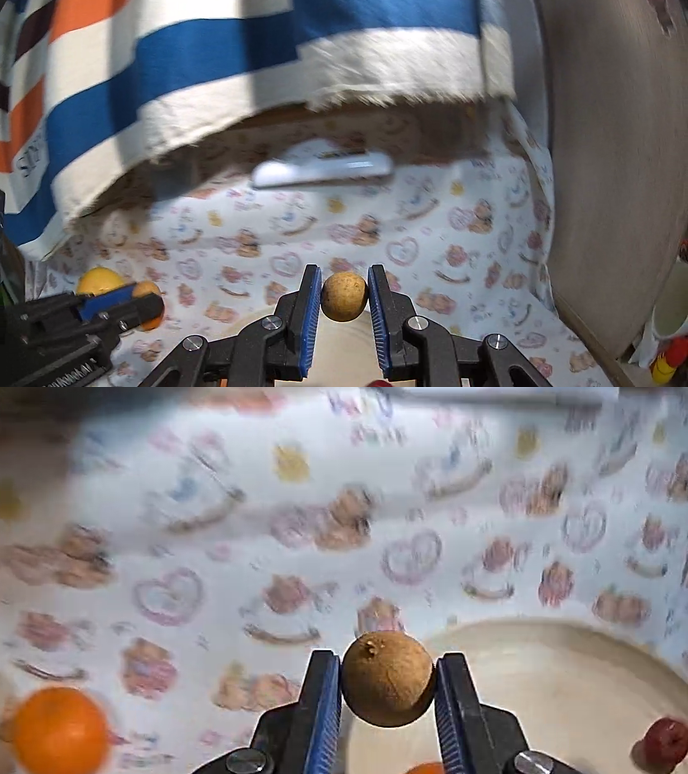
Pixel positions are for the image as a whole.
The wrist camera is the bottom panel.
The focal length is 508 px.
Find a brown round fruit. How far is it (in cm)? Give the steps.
Location: (386, 680)
Edge pixels: (388, 630), (388, 728)
Span in the image = 728 - 630 = 98 px
Real span ≈ 2.3 cm
Distance from the camera = focal length · real span / span in the image = 508 · 2.3 / 98 = 11.9 cm
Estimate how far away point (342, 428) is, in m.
0.227
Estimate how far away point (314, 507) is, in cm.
24.0
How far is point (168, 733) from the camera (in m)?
0.227
